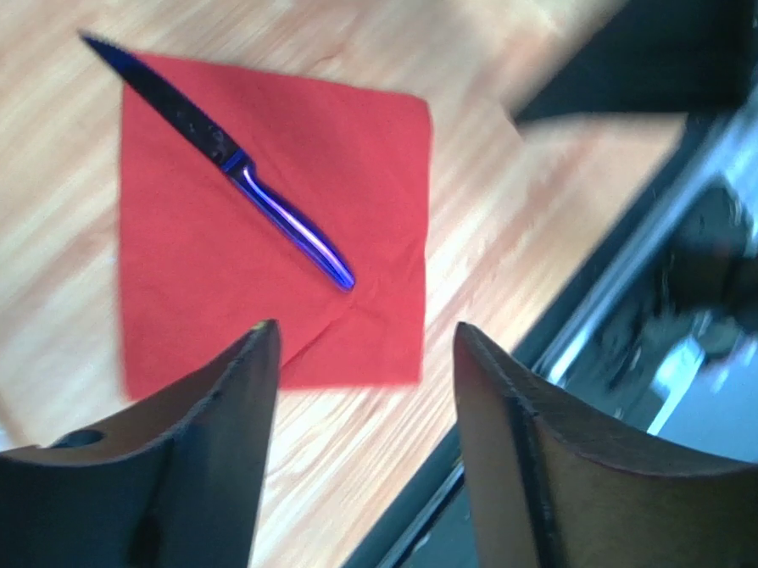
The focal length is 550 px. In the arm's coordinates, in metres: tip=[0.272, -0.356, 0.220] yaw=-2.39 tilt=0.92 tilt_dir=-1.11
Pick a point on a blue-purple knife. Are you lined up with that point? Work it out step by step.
Blue-purple knife: at (234, 162)
Spot straight below the gripper: (248, 294)
Error right in the picture ≈ -0.011 m
Error up in the picture ≈ 0.081 m
Picture right, in the arm's axes = (cos(yaw), sin(yaw)) = (cos(-2.39), sin(-2.39)) = (-0.731, -0.683)
Picture up, in the arm's axes = (-sin(yaw), cos(yaw)) = (0.683, -0.731)
Move = error right × picture right + error up × picture up = -0.011 × (-0.731, -0.683) + 0.081 × (0.683, -0.731) = (0.063, -0.052) m
New position = tip + move = (0.272, -0.356) + (0.063, -0.052) = (0.335, -0.408) m
Distance to move = √(0.063² + (-0.052)²) = 0.082 m
Lined up (within 0.02 m)? 0.082 ≥ 0.02, so no
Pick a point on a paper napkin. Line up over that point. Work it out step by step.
Paper napkin: at (188, 276)
Spot straight below the gripper: (248, 294)
Error right in the picture ≈ -0.036 m
Error up in the picture ≈ 0.011 m
Picture right, in the arm's axes = (cos(yaw), sin(yaw)) = (cos(-2.39), sin(-2.39)) = (-0.731, -0.683)
Picture up, in the arm's axes = (-sin(yaw), cos(yaw)) = (0.683, -0.731)
Move = error right × picture right + error up × picture up = -0.036 × (-0.731, -0.683) + 0.011 × (0.683, -0.731) = (0.034, 0.017) m
New position = tip + move = (0.272, -0.356) + (0.034, 0.017) = (0.306, -0.339) m
Distance to move = √(0.034² + 0.017²) = 0.038 m
Lined up before the move (within 0.02 m)? 0.038 ≥ 0.02, so no
